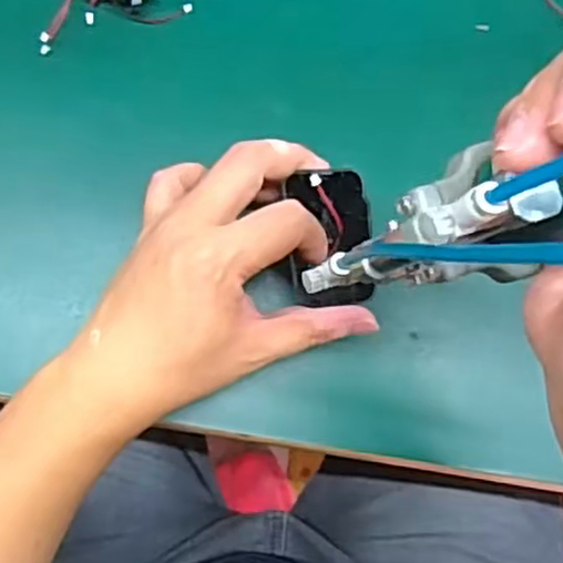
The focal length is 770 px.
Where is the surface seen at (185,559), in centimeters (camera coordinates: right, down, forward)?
(-6.7, 19.0, 52.9)

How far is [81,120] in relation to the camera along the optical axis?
423mm

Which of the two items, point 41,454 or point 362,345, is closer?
point 41,454

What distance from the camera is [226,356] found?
0.369 m

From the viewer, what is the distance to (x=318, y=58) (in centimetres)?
44.8

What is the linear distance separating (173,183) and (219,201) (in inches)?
1.89

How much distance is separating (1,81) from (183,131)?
108 mm

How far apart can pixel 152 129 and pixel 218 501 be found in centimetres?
31.8

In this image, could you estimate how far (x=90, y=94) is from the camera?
42.3 cm

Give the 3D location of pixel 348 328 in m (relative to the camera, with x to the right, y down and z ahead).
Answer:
(0.033, 0.023, 0.387)

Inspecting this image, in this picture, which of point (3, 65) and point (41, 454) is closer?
point (41, 454)

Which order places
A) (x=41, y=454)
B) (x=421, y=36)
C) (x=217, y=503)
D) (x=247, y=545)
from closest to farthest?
(x=41, y=454), (x=421, y=36), (x=247, y=545), (x=217, y=503)

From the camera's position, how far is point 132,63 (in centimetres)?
42.5

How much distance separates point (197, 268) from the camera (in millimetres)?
346

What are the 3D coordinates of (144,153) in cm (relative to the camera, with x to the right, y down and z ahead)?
(-7.7, -7.2, 42.3)

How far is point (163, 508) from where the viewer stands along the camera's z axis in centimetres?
55.4

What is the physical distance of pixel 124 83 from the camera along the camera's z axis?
0.424 m

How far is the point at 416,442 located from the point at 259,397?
0.297ft

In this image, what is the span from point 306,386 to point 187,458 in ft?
0.661

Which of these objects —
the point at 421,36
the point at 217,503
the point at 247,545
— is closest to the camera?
the point at 421,36

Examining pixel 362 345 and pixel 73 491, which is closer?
pixel 73 491

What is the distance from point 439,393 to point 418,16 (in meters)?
0.219

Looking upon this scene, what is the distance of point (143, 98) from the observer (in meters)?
0.426
